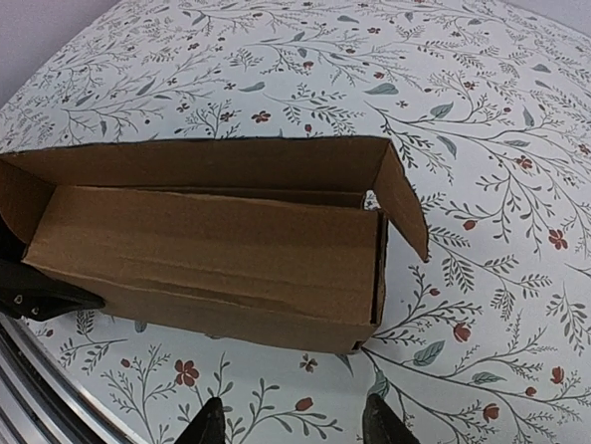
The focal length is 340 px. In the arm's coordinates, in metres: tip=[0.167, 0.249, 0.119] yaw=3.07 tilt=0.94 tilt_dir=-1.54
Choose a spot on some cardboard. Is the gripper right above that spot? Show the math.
Cardboard: at (244, 239)
Spot straight below the gripper: (318, 408)
Gap right in the image ≈ -0.021 m
Gap up in the image ≈ 0.069 m
Image right, in the arm's axes = (cos(yaw), sin(yaw)) = (cos(3.07), sin(3.07)) = (-0.997, 0.072)
Image up, in the arm's axes = (-sin(yaw), cos(yaw)) = (-0.072, -0.997)
Move = gap right × image right + gap up × image up = -0.021 × (-0.997, 0.072) + 0.069 × (-0.072, -0.997) = (0.016, -0.070) m
Target = tip + move = (0.167, 0.249) + (0.016, -0.070) = (0.183, 0.179) m
Distance to move = √(0.016² + (-0.070)²) = 0.072 m
Lined up (within 0.02 m)? 0.072 ≥ 0.02, so no
